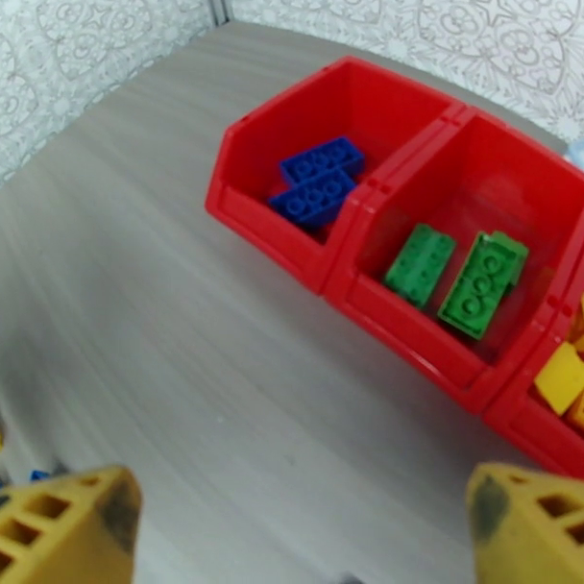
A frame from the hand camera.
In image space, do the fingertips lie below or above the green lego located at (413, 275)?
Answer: In the picture, the fingertips are below the green lego located at (413, 275).
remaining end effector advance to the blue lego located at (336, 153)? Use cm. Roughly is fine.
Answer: Looks like 28 centimetres.
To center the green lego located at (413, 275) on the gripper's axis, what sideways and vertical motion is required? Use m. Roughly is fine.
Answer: Shift 0.07 metres right and 0.02 metres down.
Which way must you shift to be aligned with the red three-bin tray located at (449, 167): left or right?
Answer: I'm going with right.
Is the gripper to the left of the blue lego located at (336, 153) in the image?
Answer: Yes.
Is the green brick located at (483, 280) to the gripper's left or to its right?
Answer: For the green brick located at (483, 280), it's right.
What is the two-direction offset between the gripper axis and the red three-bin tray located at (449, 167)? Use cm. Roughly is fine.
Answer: It's 10 centimetres right and 4 centimetres up.
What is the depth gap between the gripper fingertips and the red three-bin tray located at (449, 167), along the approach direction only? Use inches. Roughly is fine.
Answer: About 9 inches, forward only.
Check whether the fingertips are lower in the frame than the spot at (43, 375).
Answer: Yes.
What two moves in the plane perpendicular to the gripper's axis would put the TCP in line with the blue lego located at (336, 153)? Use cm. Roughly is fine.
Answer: The gripper should go 2 centimetres right and 4 centimetres up.
